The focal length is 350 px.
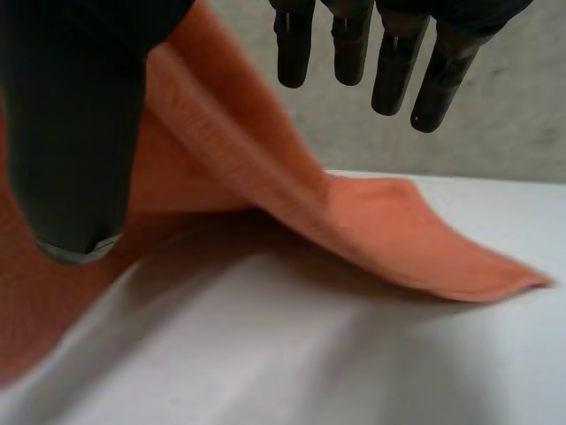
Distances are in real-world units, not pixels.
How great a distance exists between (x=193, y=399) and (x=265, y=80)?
650 millimetres

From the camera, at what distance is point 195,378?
207mm

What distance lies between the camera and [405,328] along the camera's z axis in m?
0.23

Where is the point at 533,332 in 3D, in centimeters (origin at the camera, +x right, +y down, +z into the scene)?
(16.1, 7.8, 21.8)

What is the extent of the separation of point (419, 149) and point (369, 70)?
165 millimetres

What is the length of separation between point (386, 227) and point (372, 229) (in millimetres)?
22

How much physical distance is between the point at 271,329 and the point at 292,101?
561 millimetres

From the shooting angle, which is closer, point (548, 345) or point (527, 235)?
point (548, 345)

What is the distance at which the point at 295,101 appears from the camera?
707mm

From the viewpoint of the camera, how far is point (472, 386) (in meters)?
0.18

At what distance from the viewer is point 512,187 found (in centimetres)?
51.9

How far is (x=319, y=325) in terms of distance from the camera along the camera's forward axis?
0.24m

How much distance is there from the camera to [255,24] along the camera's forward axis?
0.70m

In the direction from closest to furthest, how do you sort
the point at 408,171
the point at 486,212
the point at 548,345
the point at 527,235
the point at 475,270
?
the point at 548,345
the point at 475,270
the point at 527,235
the point at 486,212
the point at 408,171

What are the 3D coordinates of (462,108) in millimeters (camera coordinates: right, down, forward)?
(295, -164, 561)

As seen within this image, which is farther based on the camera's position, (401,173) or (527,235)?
(401,173)

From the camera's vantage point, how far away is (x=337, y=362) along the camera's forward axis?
20.9 cm

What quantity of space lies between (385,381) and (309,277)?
0.377 feet

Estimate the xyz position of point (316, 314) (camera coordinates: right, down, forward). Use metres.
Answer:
(0.026, 0.076, 0.252)

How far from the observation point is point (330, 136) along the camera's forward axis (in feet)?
2.27

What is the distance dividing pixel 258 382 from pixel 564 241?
0.33 meters

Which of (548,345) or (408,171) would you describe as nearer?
(548,345)

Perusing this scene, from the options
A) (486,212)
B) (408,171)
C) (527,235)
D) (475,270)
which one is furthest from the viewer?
(408,171)
